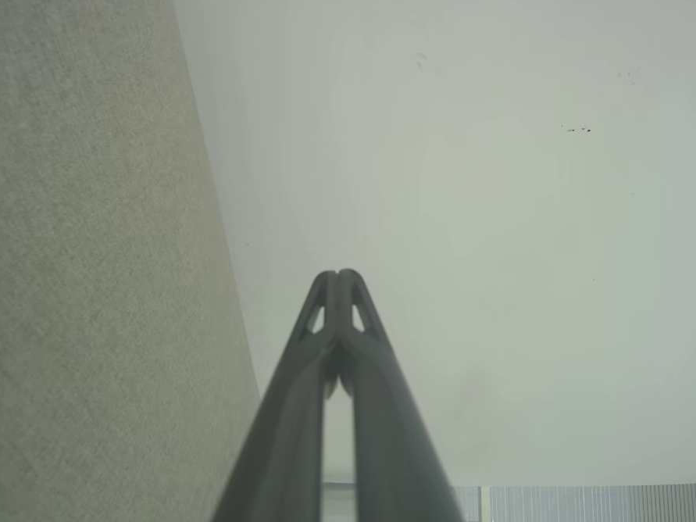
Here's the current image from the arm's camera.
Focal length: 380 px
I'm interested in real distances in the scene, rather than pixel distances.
The vector from the point at (646, 272) to the point at (90, 435) has a length of 71.6 centimeters.
The distance separating the point at (186, 128) and the point at (46, 515) is roughly 24.9 centimeters.
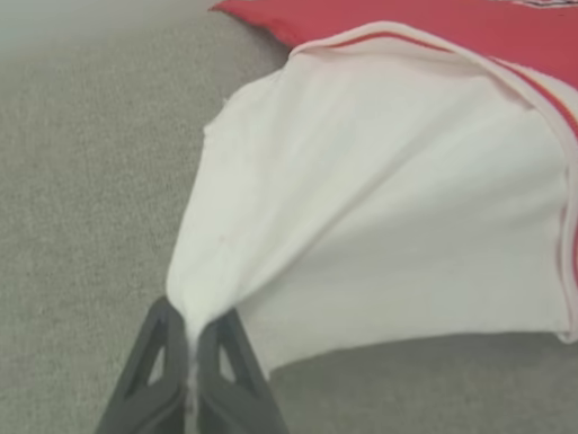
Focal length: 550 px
The vector from the point at (91, 35) to the point at (518, 151) has a length of 44.8 centimeters.
The distance separating the point at (503, 231) and the point at (230, 56) is roughly 19.3 centimeters.
